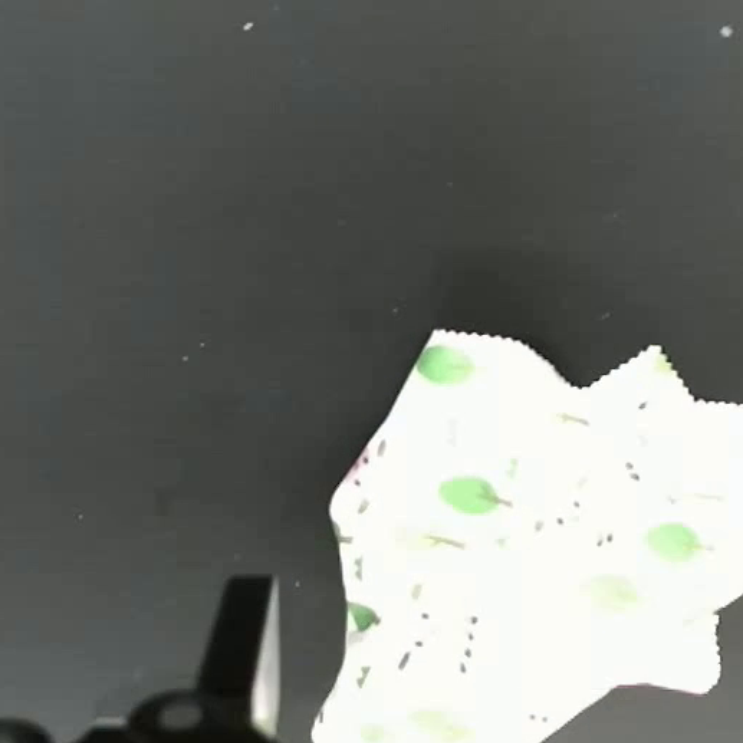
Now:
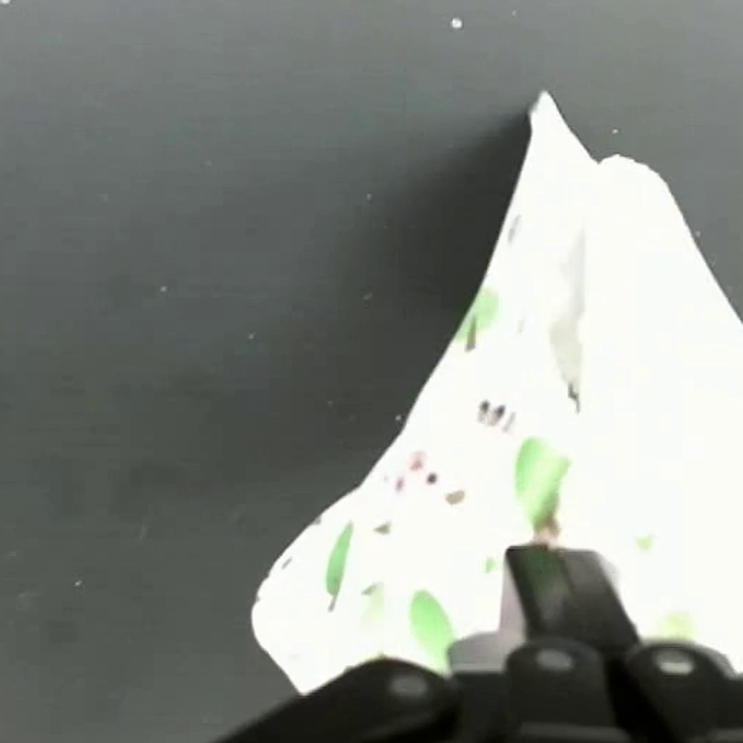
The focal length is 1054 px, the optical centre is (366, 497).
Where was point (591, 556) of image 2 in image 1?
moved
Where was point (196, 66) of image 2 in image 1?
[435, 84]
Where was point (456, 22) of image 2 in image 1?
[721, 27]
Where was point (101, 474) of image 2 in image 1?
[319, 481]
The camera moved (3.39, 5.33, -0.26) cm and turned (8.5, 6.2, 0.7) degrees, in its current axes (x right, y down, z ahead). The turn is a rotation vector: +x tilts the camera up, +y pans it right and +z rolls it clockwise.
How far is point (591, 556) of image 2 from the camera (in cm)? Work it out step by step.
Match in image 1: it moved, so can't triangulate
Depth by eye ≈ 16.4 cm
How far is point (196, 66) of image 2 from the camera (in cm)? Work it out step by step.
Match in image 1: (435, 84)
Lens distortion: small
Corrected for the turn = (435, 84) rotated by (-8.5, -6.2, -0.7) degrees = (316, 256)
Disparity in y = 256 - 66 = 190 px
Pixels from centre = 256 - 497 = -241 px
Depth = (focal length · move down - pixels from centre · move ahead) / disparity = (1054 · 5.33 - (-241) · (-0.26)) / 190 = (5617.82 - 62.66) / 190 = 5555.16 / 190 = 29.2 cm
